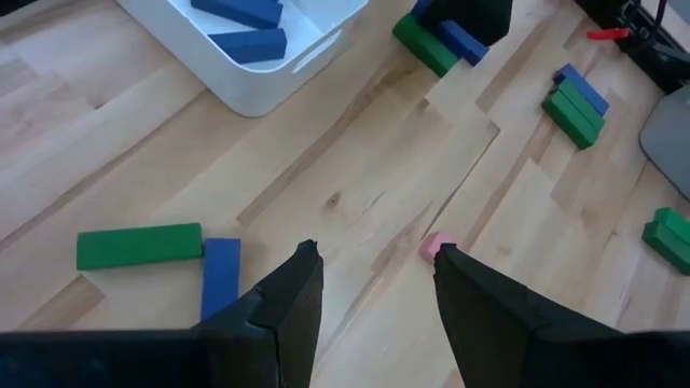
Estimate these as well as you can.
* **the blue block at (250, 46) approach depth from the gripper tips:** 0.22 m
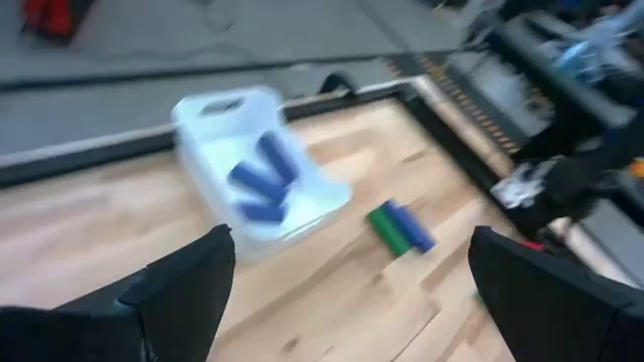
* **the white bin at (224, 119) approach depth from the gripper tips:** 0.33 m
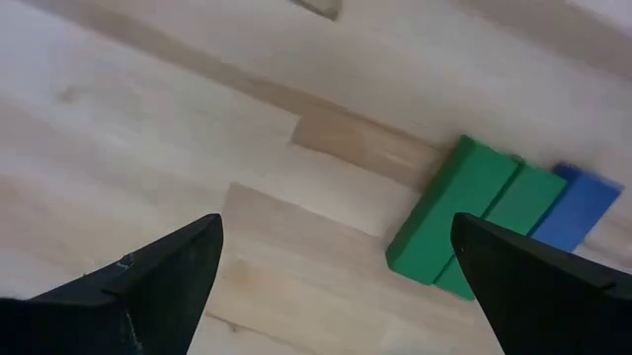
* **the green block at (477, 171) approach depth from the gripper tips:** 0.04 m
